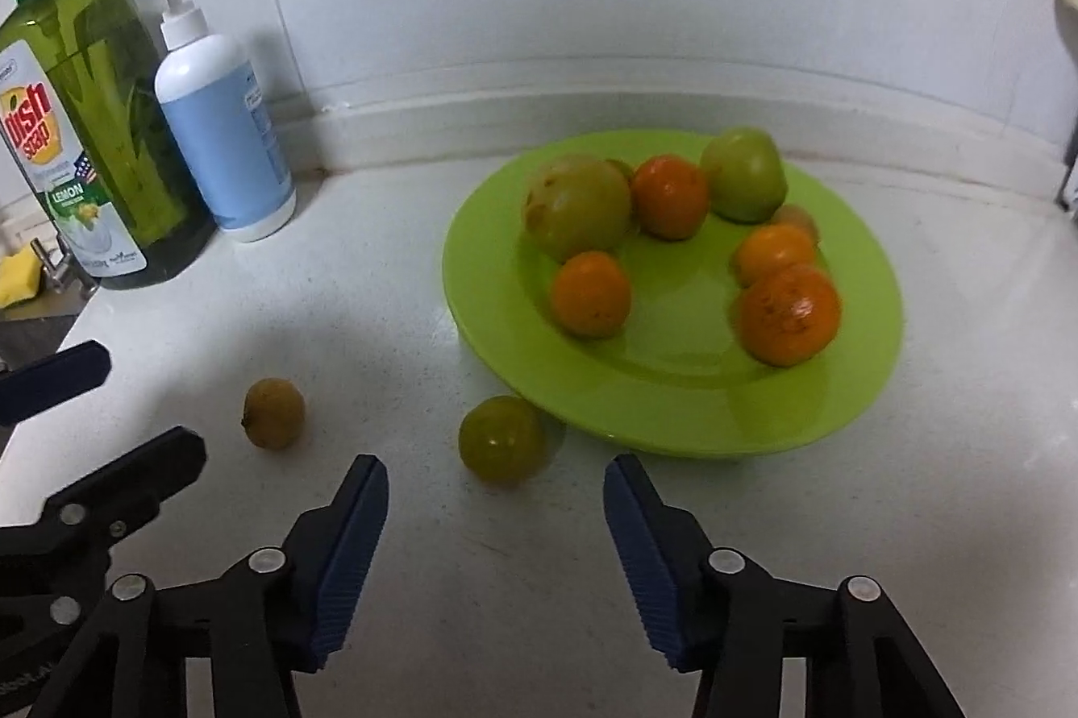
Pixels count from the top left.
**Question:** Sweeping your gaze from the left side of the picture, which of the green dish soap bottle at pixel 93,131 or the small green fruit at pixel 501,441 would you notice earlier?
1) the small green fruit 2) the green dish soap bottle
**Answer:** 2

**Question:** If you crop this photo a little at a time from the bottom edge, which of the small green fruit at pixel 501,441 or the green dish soap bottle at pixel 93,131 gets cut off first?
1) the small green fruit 2) the green dish soap bottle
**Answer:** 1

**Question:** As the camera sees it, on which side, right or left, is the small brown fruit at pixel 274,412 free to be touched without a sideways swipe also catching the green dish soap bottle at pixel 93,131?
1) left 2) right
**Answer:** 2

**Question:** If a marble started at the white-and-blue pump bottle at pixel 222,139 and rolled straight toward the right edge of the photo, would it cross the photo's centre line?
1) yes 2) no
**Answer:** 1

